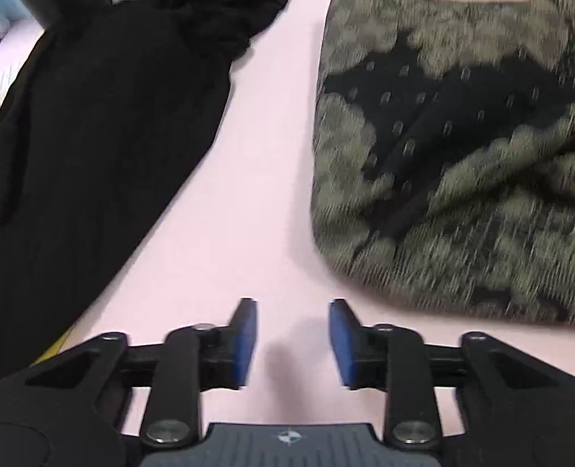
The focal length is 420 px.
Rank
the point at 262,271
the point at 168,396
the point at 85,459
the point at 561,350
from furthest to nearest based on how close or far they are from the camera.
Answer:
the point at 262,271
the point at 561,350
the point at 168,396
the point at 85,459

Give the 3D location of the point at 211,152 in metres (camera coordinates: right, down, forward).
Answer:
(-0.049, -0.052, 0.264)

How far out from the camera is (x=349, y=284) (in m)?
0.199

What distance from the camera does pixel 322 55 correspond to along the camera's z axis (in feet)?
0.820

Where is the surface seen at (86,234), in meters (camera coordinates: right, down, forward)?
(-0.115, 0.001, 0.219)

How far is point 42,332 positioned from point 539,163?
0.894ft

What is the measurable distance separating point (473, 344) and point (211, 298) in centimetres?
14.9

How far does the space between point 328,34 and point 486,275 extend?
184 mm

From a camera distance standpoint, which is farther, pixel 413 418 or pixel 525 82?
pixel 525 82

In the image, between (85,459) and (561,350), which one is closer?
(85,459)

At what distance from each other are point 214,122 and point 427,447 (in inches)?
9.60

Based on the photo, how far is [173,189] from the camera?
0.810 ft

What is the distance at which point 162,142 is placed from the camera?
24.7cm

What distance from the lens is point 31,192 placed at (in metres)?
0.231

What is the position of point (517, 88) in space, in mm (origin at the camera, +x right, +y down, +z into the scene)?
(120, -75, 184)

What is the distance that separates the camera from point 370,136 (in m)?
0.206

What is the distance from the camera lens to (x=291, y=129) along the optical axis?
259 mm

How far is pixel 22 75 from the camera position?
0.858 ft

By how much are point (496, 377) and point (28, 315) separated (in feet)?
0.767

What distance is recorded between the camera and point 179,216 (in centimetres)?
24.6

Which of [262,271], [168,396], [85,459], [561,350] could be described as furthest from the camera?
[262,271]

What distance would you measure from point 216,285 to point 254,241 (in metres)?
0.032

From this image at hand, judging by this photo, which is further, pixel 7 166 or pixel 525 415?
pixel 7 166
